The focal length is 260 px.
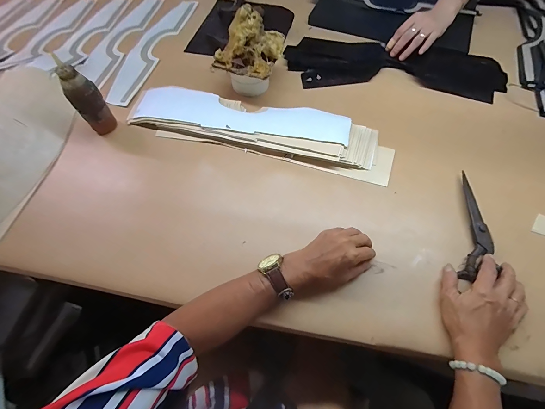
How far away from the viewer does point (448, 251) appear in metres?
0.411

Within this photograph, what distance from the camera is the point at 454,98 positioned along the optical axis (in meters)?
0.569

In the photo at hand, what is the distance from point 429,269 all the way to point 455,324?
0.275 feet

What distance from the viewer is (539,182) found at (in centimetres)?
47.9

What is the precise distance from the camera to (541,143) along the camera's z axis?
51.6 centimetres

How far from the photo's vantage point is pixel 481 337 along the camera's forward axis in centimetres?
32.4

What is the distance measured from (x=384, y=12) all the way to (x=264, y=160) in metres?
0.579

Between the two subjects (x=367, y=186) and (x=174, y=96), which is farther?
(x=174, y=96)

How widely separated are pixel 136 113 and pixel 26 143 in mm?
195

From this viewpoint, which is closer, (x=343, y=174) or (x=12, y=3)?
(x=343, y=174)

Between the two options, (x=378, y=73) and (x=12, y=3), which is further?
(x=12, y=3)

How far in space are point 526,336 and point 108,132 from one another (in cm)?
77.3

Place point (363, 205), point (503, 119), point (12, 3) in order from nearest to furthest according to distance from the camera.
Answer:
point (363, 205), point (503, 119), point (12, 3)

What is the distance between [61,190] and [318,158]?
1.574 feet

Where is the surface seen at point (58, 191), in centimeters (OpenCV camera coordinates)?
(-39.2, -2.4, 47.9)

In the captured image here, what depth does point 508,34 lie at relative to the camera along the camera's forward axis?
0.658 m

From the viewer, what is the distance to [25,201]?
18.01 inches

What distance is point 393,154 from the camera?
50.2cm

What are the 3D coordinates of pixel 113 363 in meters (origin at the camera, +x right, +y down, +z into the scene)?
(-0.160, 0.160, 0.263)

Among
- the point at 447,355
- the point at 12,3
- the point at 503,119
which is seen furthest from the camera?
the point at 12,3

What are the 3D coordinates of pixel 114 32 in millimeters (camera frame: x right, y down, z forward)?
(-422, -457, 697)

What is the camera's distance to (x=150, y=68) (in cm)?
63.5

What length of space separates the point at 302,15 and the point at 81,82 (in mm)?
584
